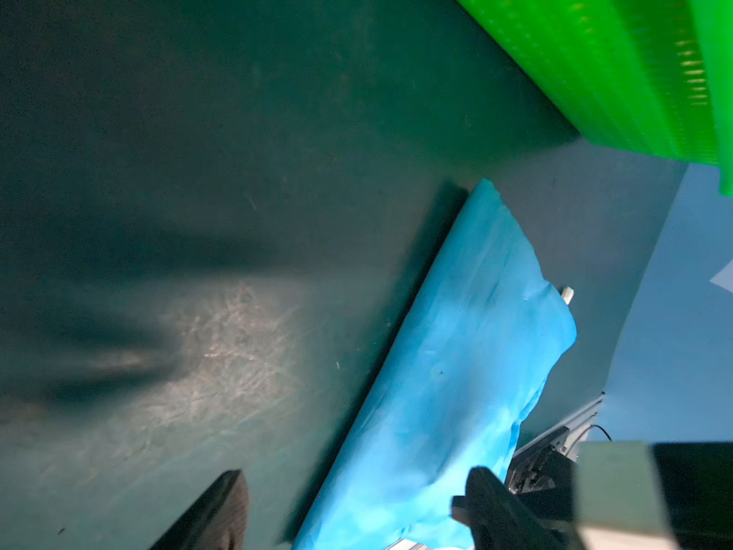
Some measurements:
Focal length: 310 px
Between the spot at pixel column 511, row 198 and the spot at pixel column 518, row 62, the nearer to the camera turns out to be the spot at pixel column 518, row 62.
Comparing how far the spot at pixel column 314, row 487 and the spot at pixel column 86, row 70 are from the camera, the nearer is the spot at pixel column 86, row 70.
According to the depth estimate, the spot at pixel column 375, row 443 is 17 cm from the camera.
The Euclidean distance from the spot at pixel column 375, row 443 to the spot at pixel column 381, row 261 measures 10 cm.
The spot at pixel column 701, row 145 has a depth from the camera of 17 cm.
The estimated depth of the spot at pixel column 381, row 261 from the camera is 15 cm.
